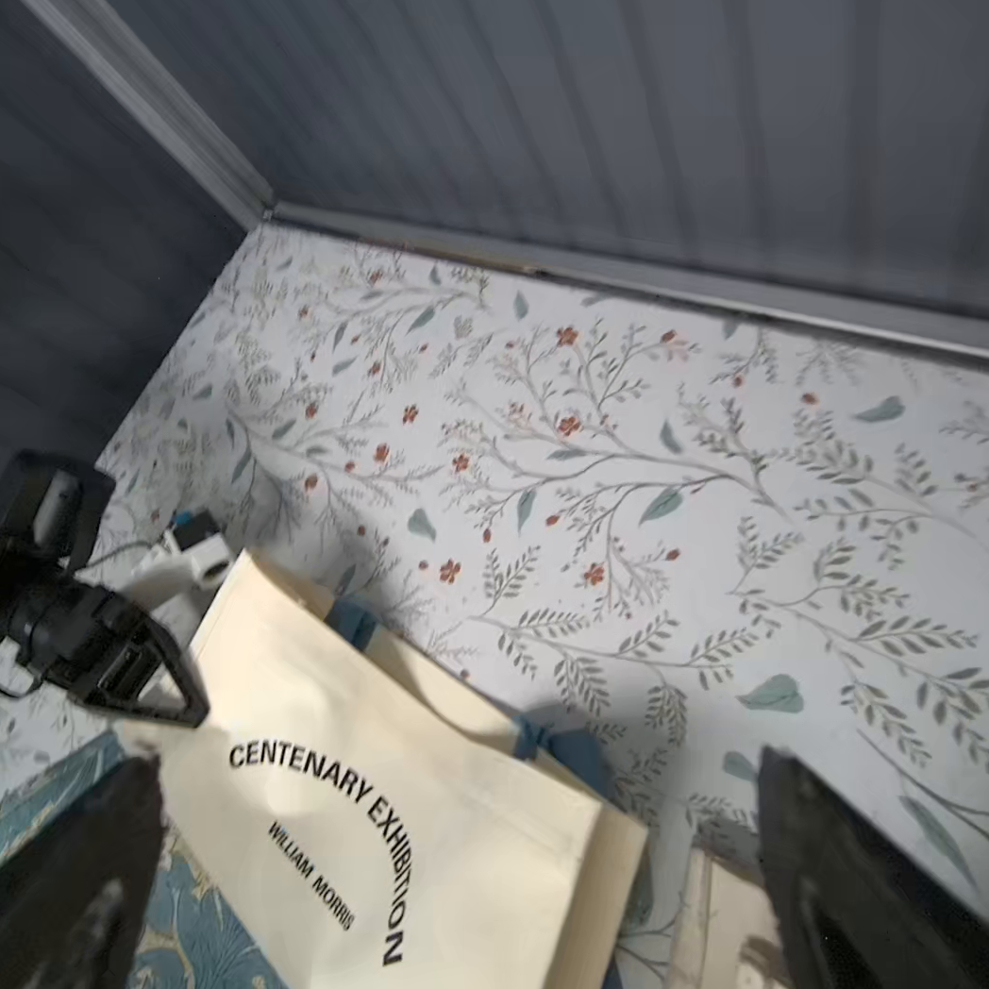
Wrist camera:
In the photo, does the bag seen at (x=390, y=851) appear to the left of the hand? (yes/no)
Yes.
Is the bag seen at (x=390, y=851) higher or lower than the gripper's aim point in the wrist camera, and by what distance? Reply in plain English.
To bring the jaws onto the bag seen at (x=390, y=851) vertically in the wrist view, the gripper should travel 9.7 in down.
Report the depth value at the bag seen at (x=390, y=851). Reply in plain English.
The distance from the camera to the bag seen at (x=390, y=851) is 13.1 in.
